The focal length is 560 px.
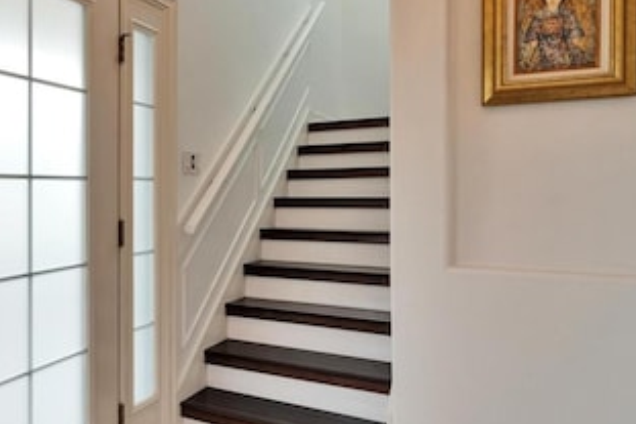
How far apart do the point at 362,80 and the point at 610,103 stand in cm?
317

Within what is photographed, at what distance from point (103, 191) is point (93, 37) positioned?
0.59 metres

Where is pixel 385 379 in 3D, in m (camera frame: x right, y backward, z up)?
(0.25, -2.53, -0.71)

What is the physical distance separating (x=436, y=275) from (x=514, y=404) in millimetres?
523

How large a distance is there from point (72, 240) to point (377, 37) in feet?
12.9

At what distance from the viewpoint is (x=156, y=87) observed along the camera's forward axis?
2.39m

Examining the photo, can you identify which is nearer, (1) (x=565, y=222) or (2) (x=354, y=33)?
(1) (x=565, y=222)

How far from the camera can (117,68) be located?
2.12 m

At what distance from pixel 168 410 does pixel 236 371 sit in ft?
1.27

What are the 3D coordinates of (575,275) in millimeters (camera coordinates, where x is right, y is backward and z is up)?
(869, -2241, -216)

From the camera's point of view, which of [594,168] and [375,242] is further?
[375,242]

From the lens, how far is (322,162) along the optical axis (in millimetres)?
4027

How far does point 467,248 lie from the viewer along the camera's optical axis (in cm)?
238

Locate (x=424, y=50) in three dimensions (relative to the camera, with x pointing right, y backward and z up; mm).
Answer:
(394, -2333, 643)

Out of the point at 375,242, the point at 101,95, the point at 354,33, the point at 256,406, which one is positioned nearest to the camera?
the point at 101,95

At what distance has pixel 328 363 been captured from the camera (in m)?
2.70

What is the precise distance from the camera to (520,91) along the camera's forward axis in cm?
227

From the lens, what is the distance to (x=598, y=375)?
2.22 m

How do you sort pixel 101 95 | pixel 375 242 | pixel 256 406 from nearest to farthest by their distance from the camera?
pixel 101 95
pixel 256 406
pixel 375 242

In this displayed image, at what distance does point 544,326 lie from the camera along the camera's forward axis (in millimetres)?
2259

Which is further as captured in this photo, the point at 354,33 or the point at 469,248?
the point at 354,33

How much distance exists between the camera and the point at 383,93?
515 centimetres

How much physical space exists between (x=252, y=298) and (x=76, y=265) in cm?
135
